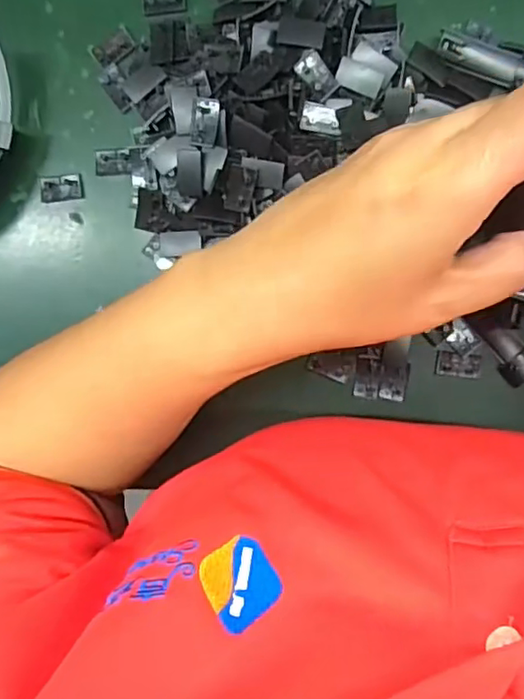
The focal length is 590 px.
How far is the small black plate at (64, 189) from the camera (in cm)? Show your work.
Endpoints: (40, 191), (83, 186)
Physical size ≈ 2.7 cm
Size in the image = √((83 − 40)² + (191 − 186)²) = 43 px
Distance = focal length × physical size ÷ size in the image = 590 × 2.7 ÷ 43 = 37.0 cm
